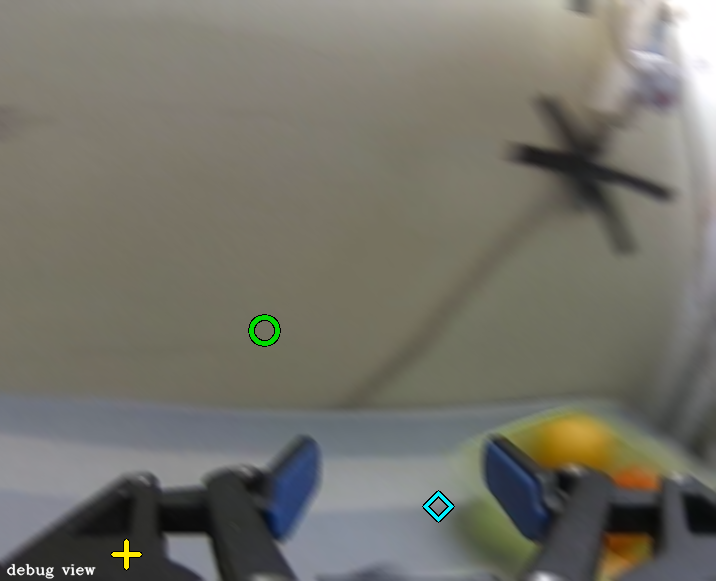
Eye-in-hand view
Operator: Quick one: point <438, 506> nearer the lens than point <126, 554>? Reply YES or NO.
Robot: NO.
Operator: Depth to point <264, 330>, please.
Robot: 15.0in.
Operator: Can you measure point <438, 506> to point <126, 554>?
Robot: 11.3in.
